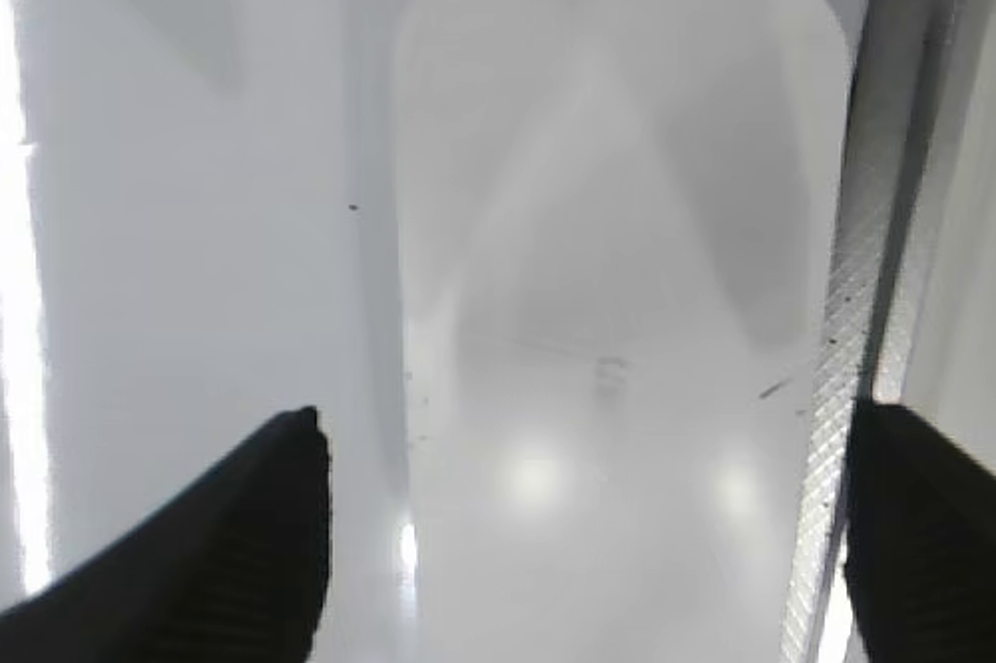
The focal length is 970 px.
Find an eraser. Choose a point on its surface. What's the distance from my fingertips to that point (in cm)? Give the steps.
Where the fingertips would meet: pixel (582, 469), depth ≈ 12.1 cm
Eraser: pixel (620, 321), depth ≈ 13.6 cm
Ahead = object depth − fingertip depth = 13.6 − 12.1 = 1.5 cm
Right of the fingertips ≈ 0.5 cm
Down from the fingertips ≈ -1.7 cm
Distance = √(ahead² + right² + down²) = √(1.5² + 0.5² + (-1.7)²) = 2.3 cm
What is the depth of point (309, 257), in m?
0.17
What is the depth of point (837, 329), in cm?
16.7
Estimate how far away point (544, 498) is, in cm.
14.8
